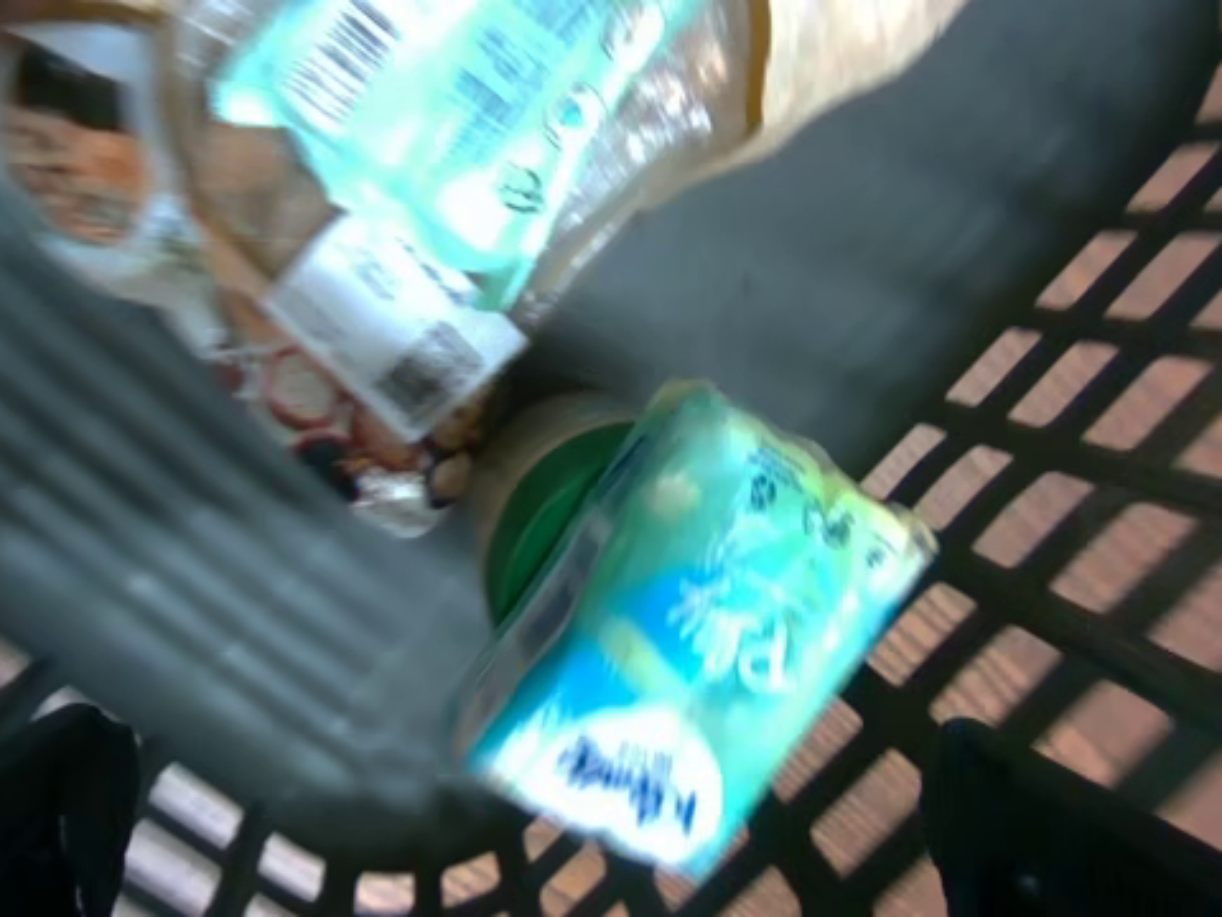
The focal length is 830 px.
Based on the photo, the length of the teal packet at [716, 589] is estimated at 7.6 cm.
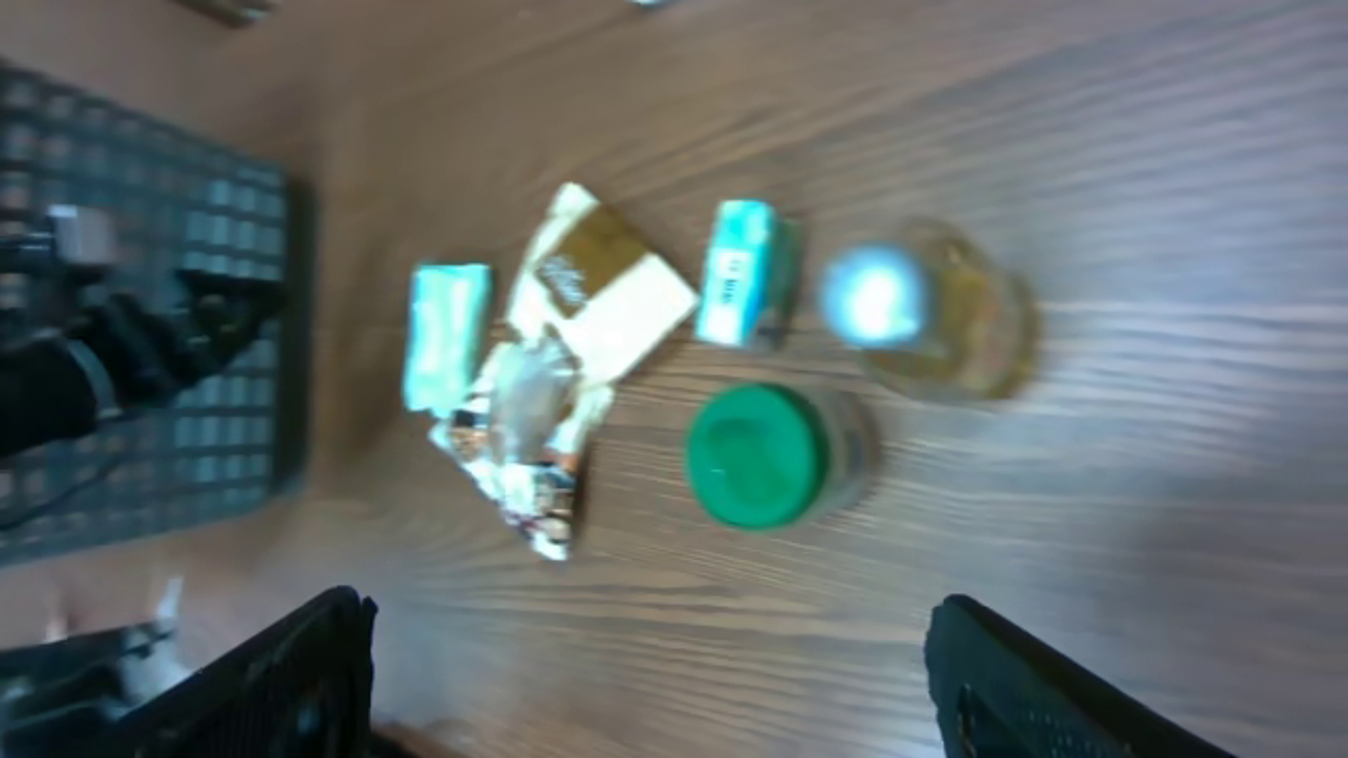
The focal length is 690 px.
Based on the photo, the length of the teal carton at [755, 238] is estimated at 7.4 cm.
